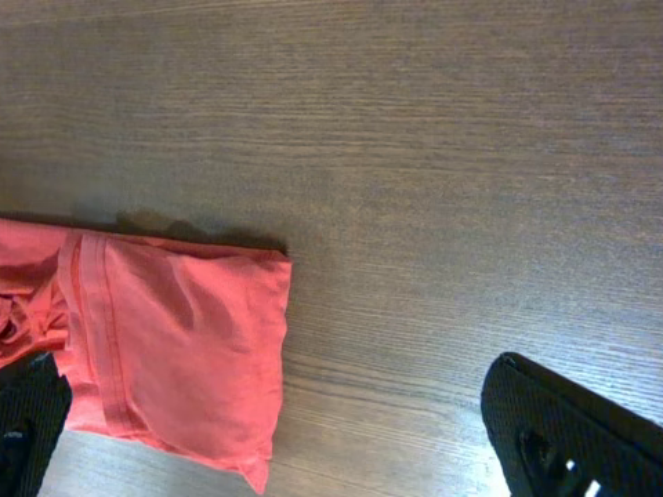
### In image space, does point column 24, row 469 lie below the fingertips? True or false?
True.

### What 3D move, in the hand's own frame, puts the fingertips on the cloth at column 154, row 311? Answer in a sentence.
The gripper should go 8 centimetres left, 10 centimetres down and 19 centimetres forward.

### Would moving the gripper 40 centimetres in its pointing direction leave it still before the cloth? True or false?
False.

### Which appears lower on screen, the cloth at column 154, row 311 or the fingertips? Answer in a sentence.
In the image, the fingertips appear lower than the cloth at column 154, row 311.

